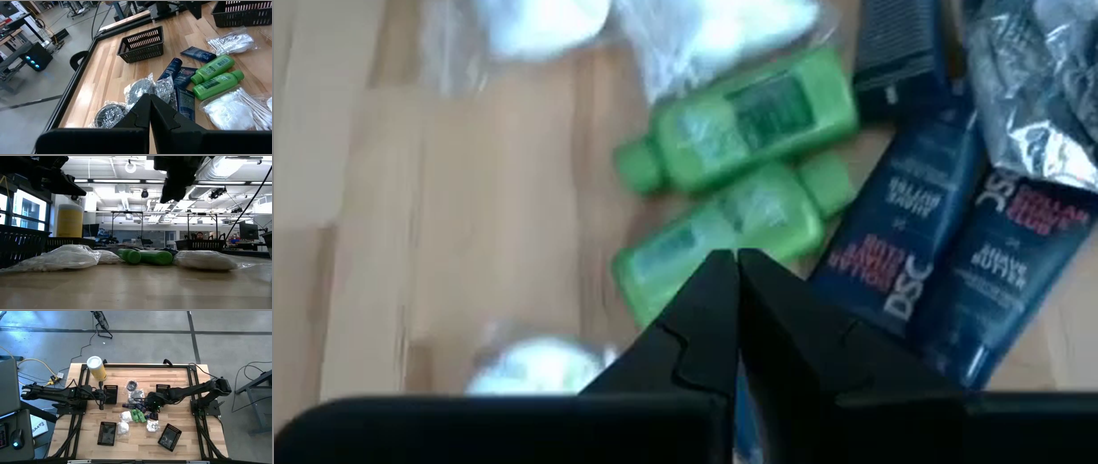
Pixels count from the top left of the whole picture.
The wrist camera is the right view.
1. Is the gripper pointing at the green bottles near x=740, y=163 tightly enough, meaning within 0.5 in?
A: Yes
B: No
B
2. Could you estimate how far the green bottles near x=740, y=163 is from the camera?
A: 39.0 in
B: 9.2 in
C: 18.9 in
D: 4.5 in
B
